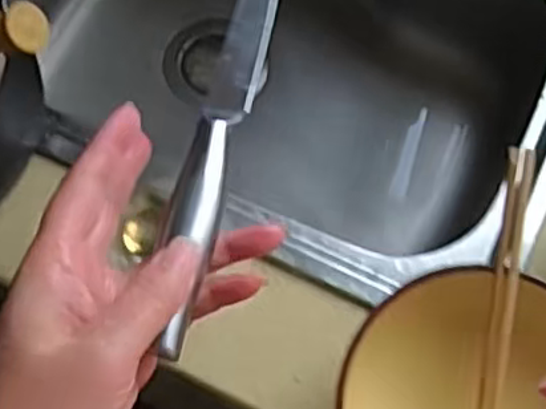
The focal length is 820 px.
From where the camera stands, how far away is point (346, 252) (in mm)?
622

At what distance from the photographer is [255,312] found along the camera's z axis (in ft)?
1.929

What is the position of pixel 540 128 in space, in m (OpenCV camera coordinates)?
(0.213, -0.061, 0.639)

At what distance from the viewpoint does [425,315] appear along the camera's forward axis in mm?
523

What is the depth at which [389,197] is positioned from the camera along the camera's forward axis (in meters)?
0.802

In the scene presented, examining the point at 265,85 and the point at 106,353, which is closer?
the point at 106,353

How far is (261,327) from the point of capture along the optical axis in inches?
23.10

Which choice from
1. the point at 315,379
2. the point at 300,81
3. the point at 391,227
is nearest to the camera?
the point at 315,379

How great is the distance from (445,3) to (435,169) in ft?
0.582

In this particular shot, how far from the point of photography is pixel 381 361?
0.518 metres

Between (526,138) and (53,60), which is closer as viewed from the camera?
(526,138)

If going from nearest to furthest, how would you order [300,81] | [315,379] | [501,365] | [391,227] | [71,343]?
[71,343] → [501,365] → [315,379] → [391,227] → [300,81]

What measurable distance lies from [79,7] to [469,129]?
42.6 centimetres

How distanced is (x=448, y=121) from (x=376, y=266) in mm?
254

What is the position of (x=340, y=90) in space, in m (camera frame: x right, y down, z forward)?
(0.072, -0.119, 0.857)

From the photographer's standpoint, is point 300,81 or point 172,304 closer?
point 172,304

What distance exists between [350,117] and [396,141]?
2.21 inches

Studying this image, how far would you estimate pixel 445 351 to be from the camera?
525mm

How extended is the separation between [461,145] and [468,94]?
0.202 ft

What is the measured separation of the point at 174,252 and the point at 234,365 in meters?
0.257

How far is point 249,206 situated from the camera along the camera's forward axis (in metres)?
0.622

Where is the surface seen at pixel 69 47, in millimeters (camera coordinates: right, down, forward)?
(-213, -167, 885)

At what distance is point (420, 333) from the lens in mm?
524
